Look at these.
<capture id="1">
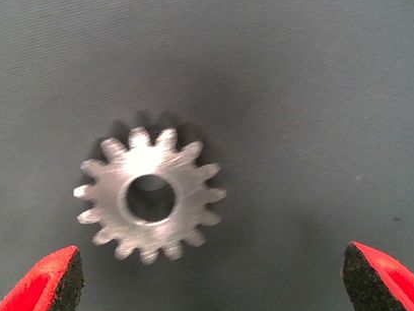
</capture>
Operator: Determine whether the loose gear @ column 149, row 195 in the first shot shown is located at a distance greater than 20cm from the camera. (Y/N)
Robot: N
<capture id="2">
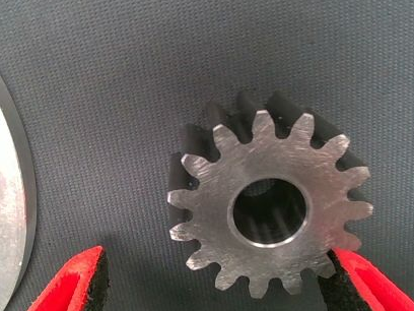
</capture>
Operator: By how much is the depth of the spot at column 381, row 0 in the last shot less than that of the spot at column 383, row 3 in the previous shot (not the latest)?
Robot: 3.5cm
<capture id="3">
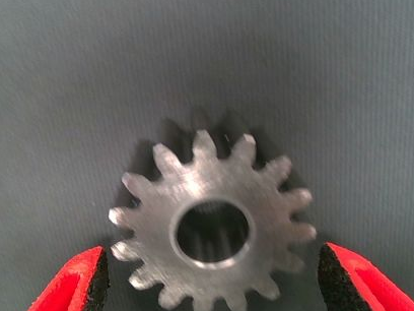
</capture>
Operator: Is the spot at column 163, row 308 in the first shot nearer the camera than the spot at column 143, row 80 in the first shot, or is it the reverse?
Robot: the spot at column 143, row 80 in the first shot
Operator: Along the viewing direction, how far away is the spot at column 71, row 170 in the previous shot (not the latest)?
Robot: approx. 9.8cm
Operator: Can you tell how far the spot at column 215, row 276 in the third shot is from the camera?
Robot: approx. 8.5cm
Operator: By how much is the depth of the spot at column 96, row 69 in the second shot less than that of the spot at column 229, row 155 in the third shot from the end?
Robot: 4.3cm
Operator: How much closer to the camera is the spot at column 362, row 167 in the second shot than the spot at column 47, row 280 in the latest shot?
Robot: 2.8cm
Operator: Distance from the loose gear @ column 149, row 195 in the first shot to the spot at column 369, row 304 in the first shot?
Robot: approx. 7.2cm
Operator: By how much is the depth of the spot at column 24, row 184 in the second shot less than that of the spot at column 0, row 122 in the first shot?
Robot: 2.8cm
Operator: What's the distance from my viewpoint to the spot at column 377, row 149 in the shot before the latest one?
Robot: approx. 10.1cm
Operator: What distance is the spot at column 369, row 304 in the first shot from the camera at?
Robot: approx. 8.7cm
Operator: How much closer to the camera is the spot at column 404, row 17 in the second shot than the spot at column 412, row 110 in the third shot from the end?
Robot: 4.5cm
